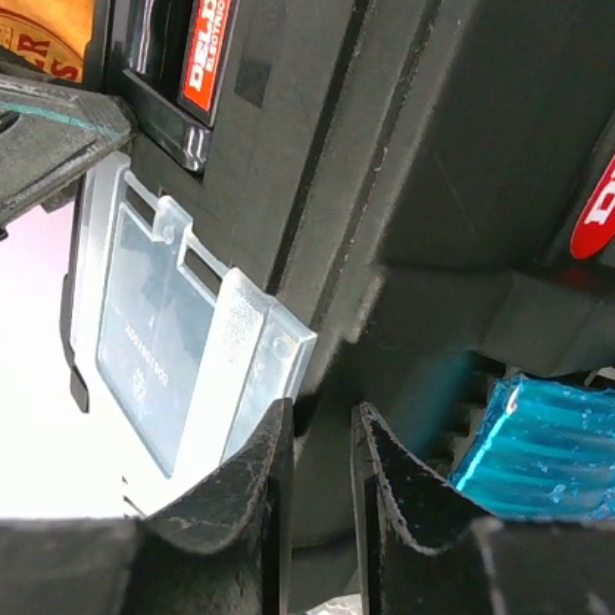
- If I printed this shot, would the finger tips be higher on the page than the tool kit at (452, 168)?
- no
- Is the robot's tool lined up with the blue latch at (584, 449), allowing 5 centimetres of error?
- no
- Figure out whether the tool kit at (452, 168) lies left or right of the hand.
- right
